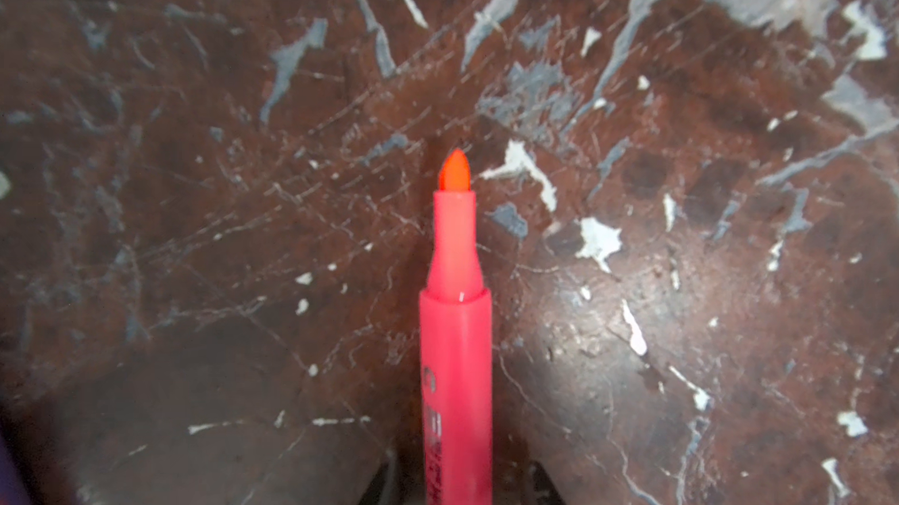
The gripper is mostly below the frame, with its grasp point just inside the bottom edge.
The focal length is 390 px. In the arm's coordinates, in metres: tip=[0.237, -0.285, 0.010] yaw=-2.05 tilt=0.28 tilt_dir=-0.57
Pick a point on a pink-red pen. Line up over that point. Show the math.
Pink-red pen: at (457, 368)
Going straight down, the gripper lands at: (458, 488)
Gap right in the picture: about -0.001 m
Gap up in the picture: about 0.034 m
Picture right, in the arm's axes = (cos(yaw), sin(yaw)) = (cos(-2.05), sin(-2.05)) = (-0.461, -0.887)
Picture up, in the arm's axes = (-sin(yaw), cos(yaw)) = (0.887, -0.461)
Move = gap right * picture right + gap up * picture up = -0.001 * (-0.461, -0.887) + 0.034 * (0.887, -0.461) = (0.031, -0.015) m
Target = tip + move = (0.237, -0.285) + (0.031, -0.015) = (0.268, -0.300) m
Length of the move = sqrt(0.031^2 + (-0.015)^2) = 0.034 m
Lined up before the move (within 0.02 m)? 0.034 >= 0.02, so no
